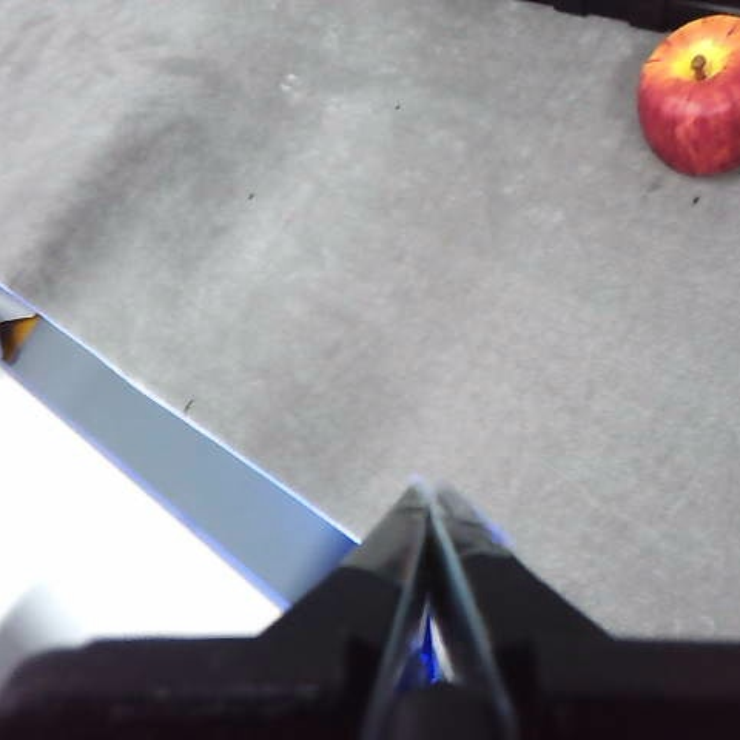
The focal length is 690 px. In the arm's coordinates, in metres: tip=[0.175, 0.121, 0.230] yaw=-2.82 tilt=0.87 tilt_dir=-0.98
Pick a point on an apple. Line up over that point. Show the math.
Apple: at (711, 88)
Spot straight below the gripper: (565, 627)
Offset right in the image ≈ 0.096 m
Offset up in the image ≈ 0.234 m
Image right, in the arm's axes = (cos(yaw), sin(yaw)) = (cos(-2.82), sin(-2.82)) = (-0.949, -0.316)
Image up, in the arm's axes = (-sin(yaw), cos(yaw)) = (0.316, -0.949)
Move = offset right * image right + offset up * image up = 0.096 * (-0.949, -0.316) + 0.234 * (0.316, -0.949) = (-0.017, -0.252) m
Goal = tip + move = (0.175, 0.121) + (-0.017, -0.252) = (0.158, -0.131) m
Length of the move = sqrt((-0.017)^2 + (-0.252)^2) = 0.253 m
Lined up before the move (within 0.02 m)? 0.253 >= 0.02, so no
